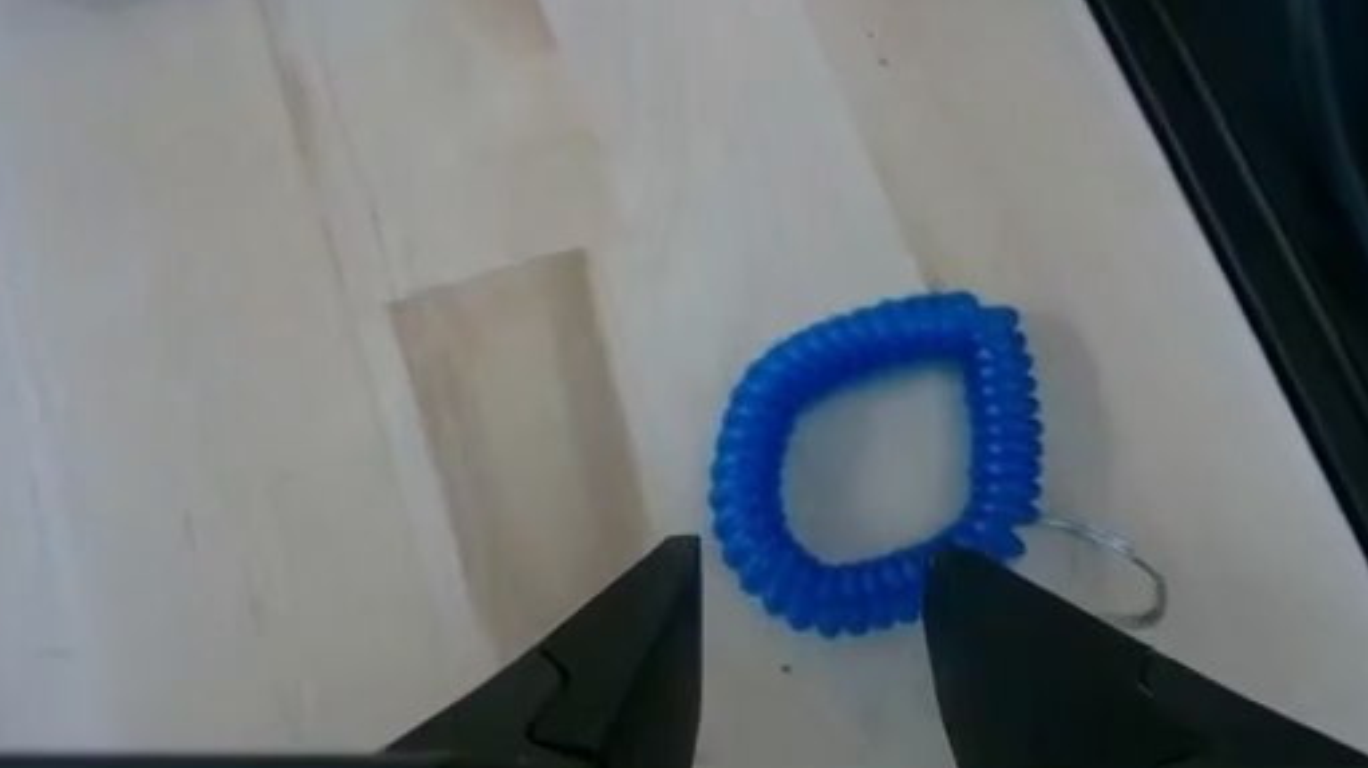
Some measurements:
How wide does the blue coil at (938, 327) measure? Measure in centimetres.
Around 5.0 cm across.
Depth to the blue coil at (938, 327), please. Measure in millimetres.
It's roughly 130 mm from the lens.
